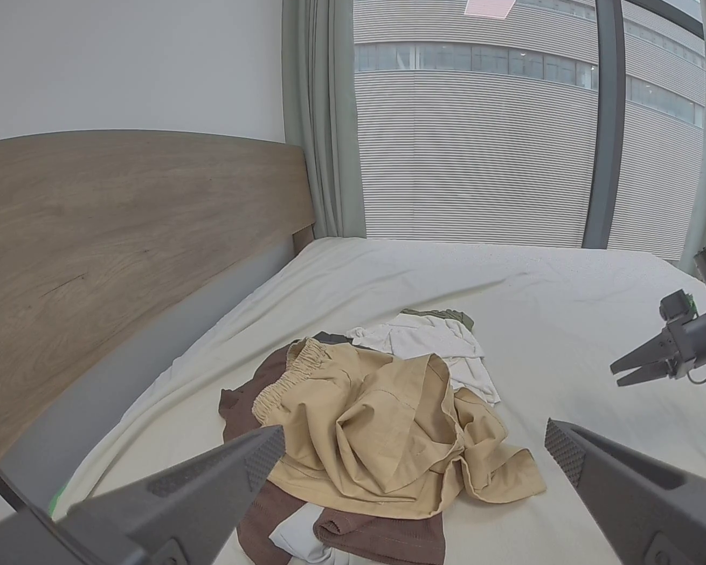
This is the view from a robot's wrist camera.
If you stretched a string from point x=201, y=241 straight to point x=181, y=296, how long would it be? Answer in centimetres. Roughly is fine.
16 centimetres
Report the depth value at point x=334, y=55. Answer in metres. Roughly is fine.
1.08 metres
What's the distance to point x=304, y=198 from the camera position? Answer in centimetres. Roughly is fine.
135 centimetres
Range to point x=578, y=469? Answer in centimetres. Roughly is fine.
6 centimetres
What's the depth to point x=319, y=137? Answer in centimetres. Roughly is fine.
126 centimetres
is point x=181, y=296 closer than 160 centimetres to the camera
yes
